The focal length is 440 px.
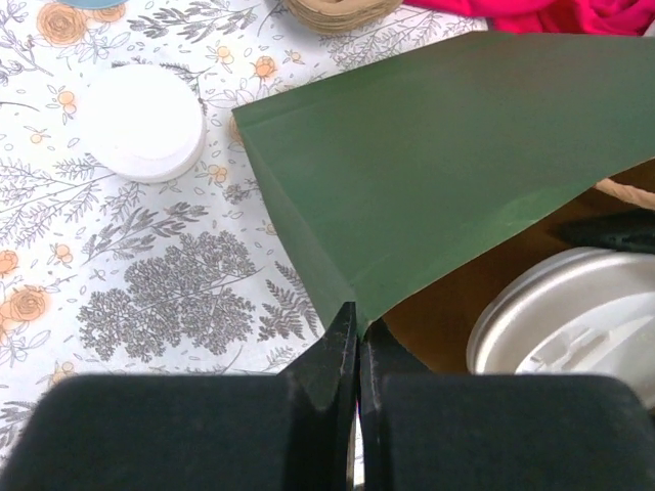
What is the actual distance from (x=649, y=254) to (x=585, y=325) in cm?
3.2

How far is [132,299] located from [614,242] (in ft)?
1.204

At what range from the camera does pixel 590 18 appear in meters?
0.372

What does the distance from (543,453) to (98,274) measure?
1.370 feet

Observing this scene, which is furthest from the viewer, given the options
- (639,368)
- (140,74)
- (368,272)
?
(140,74)

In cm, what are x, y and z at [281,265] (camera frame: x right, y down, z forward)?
(-3.9, 1.8, 39.5)

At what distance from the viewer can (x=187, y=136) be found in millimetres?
375

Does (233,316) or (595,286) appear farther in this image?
(233,316)

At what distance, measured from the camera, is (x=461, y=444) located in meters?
0.030

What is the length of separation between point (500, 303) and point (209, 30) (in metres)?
0.375

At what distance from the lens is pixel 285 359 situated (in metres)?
0.392

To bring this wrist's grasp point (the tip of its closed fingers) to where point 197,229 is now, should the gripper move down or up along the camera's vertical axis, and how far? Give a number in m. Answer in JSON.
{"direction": "up", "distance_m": 0.034}

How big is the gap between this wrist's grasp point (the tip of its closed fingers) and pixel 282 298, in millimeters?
252

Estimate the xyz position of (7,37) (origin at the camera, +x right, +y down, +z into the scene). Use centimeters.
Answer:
(-27.0, -17.7, 40.0)

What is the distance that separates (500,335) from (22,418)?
16.01 inches

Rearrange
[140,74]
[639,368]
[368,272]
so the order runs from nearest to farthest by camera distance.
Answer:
[368,272], [639,368], [140,74]

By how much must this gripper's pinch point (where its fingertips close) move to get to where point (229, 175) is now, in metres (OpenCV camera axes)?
(-0.097, -0.082, 0.251)

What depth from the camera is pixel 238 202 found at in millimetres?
398

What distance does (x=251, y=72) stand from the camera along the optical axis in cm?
40.5

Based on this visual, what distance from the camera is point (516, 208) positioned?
0.125m

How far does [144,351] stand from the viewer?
0.388 meters

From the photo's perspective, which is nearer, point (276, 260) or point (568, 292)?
point (568, 292)

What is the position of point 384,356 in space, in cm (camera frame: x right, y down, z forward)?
(1.2, 2.4, 9.3)

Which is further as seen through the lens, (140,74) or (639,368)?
(140,74)

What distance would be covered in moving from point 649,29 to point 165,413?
486mm

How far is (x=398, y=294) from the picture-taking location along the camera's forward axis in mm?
111

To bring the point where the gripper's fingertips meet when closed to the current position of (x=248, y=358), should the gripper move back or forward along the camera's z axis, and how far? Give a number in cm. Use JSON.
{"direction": "forward", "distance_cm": 24.2}
